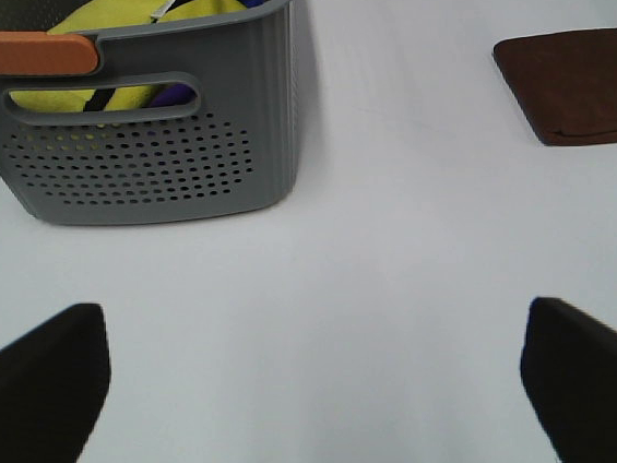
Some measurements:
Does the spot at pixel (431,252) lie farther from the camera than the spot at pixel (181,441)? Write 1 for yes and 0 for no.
1
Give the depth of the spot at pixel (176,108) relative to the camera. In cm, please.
33.4
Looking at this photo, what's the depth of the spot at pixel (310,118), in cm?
50.5
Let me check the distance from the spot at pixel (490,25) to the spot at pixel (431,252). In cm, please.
31.6
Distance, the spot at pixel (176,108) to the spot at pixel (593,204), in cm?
33.0
